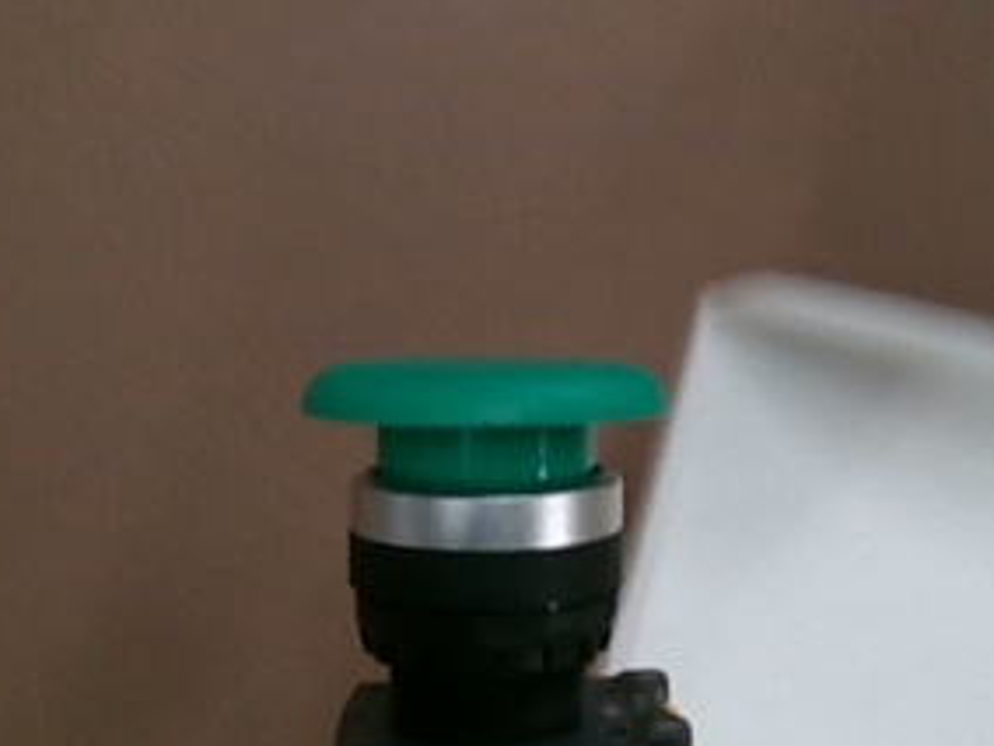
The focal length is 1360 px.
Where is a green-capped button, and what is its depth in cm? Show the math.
Location: (467, 425)
Edge pixels: (484, 362), (484, 492)
Size in the image = 492 - 362 = 130 px
Physical size ~ 1.3 cm
Distance = focal length * physical size / size in the image = 1360 * 1.3 / 130 = 13.6 cm
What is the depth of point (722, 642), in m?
0.28
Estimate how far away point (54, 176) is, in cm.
31.3
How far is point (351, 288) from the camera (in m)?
0.32
